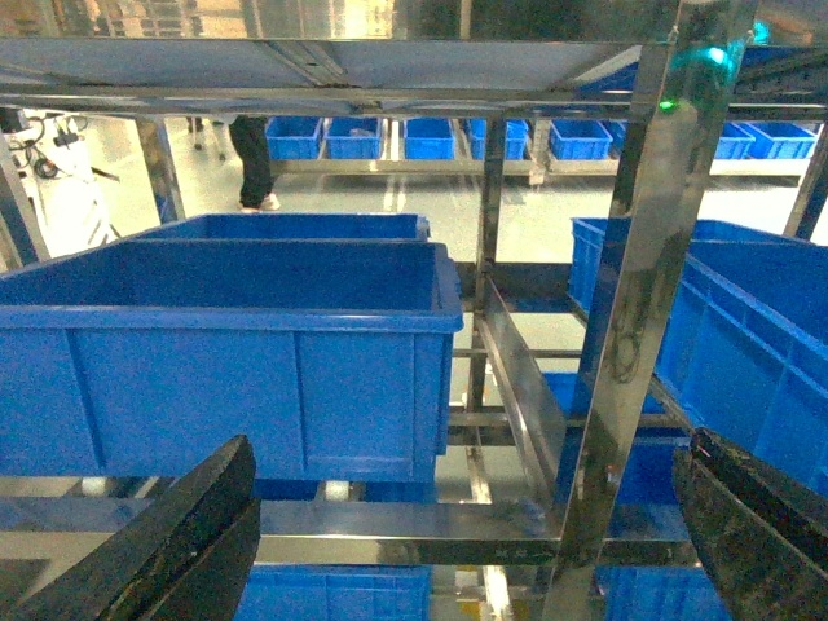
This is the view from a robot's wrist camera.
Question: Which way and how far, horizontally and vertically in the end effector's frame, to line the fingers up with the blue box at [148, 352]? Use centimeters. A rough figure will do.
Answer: left: 24; down: 17

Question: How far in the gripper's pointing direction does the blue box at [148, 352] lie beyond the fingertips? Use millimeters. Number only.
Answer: 288

